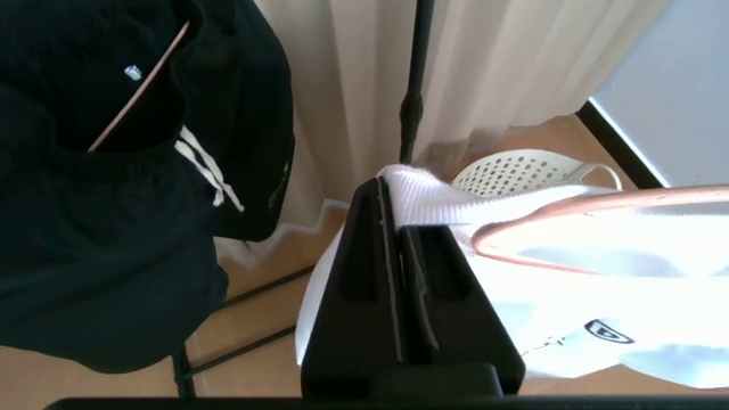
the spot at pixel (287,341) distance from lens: 1.155 m.
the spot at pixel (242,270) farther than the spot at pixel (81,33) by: 0.929 m.
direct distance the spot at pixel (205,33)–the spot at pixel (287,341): 0.973 m.
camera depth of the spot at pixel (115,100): 0.359 m.
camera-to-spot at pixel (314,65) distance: 0.722 m.
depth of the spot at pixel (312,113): 0.843 m.
